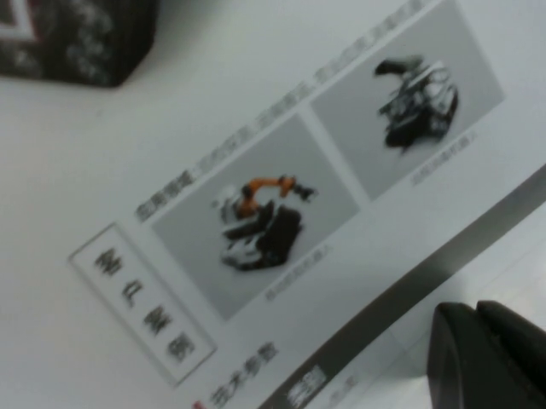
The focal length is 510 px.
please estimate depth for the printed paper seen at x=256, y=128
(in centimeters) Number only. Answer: 10.6
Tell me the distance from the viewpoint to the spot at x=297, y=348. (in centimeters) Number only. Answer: 11.5
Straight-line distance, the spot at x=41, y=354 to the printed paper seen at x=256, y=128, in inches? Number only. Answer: 2.5
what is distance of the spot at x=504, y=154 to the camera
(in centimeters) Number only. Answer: 12.1
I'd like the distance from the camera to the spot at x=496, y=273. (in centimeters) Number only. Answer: 12.5
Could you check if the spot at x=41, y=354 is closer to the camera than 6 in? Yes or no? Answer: yes
